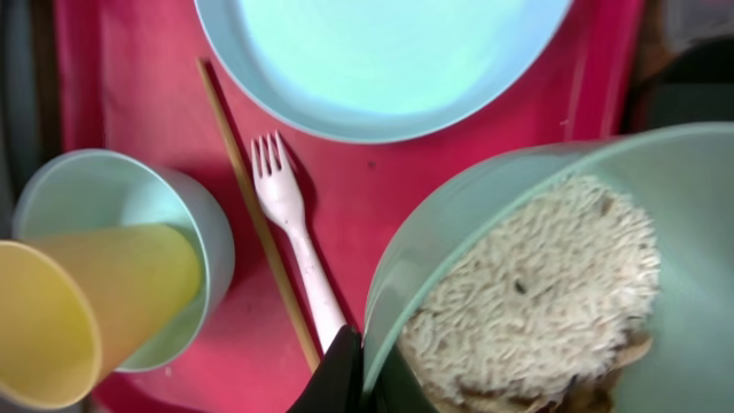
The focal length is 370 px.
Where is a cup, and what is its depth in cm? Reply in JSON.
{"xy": [98, 285], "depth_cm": 15.3}
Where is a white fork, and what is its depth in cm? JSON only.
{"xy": [276, 187], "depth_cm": 20.6}
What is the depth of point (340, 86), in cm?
19.9
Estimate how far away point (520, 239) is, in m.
0.134
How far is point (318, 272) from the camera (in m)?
0.216
